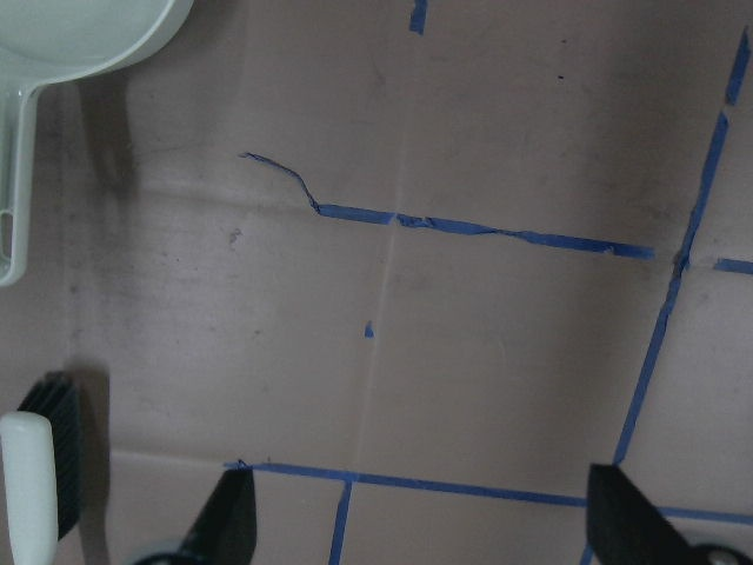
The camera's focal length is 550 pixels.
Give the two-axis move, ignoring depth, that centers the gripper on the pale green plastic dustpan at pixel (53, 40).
24.2 centimetres to the left, then 20.2 centimetres up
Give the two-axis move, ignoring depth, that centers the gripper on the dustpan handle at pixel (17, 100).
23.4 centimetres to the left, then 14.9 centimetres up
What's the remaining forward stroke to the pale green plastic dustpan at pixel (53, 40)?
approximately 24.6 centimetres
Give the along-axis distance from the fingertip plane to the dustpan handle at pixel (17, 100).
approximately 18.9 centimetres
